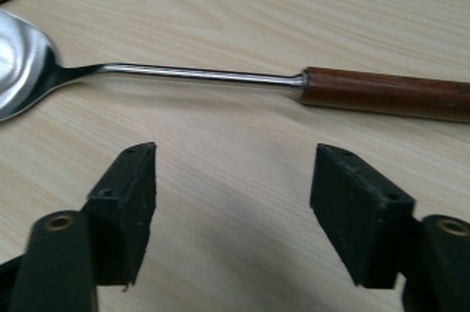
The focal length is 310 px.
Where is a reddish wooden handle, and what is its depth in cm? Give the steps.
Position in the image: (439, 99)
Opposite edges: (402, 114), (406, 76)
Span in the image = √((406 - 402)² + (114 - 76)²) = 38 px
Real span ≈ 1.8 cm
Depth = focal length × real span / span in the image = 310 × 1.8 / 38 = 14.7 cm
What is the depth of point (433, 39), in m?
0.177
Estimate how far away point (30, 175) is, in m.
0.142
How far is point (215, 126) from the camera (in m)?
0.151
